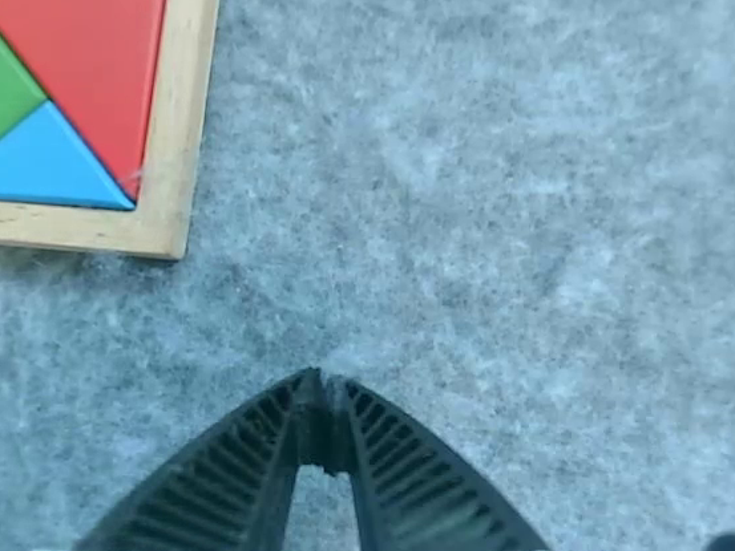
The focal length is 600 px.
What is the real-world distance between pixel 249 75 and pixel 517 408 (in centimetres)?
10.1

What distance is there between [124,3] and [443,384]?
0.116 metres

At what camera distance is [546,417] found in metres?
0.131

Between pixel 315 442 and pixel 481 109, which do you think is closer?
pixel 315 442

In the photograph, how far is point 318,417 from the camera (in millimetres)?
114

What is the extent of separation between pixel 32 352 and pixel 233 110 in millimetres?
74

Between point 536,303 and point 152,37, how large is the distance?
0.353 feet

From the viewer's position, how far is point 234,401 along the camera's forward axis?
13.6 cm

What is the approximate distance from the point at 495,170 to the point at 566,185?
1.6 centimetres

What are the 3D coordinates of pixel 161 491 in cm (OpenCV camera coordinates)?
(-3.0, 3.2, 8.9)

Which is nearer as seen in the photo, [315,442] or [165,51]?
[315,442]

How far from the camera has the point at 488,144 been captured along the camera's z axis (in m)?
0.139

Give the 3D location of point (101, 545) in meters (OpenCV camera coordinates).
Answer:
(-0.035, 0.035, 0.079)

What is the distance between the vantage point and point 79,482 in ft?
0.443

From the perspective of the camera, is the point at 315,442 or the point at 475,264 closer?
the point at 315,442

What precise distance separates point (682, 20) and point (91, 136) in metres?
0.139

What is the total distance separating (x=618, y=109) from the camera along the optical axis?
138 millimetres

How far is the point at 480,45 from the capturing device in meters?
0.143

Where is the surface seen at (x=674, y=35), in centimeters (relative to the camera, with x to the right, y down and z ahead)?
(7.1, -5.6, 14.0)

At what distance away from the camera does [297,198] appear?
0.141m

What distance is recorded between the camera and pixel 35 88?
5.48 inches
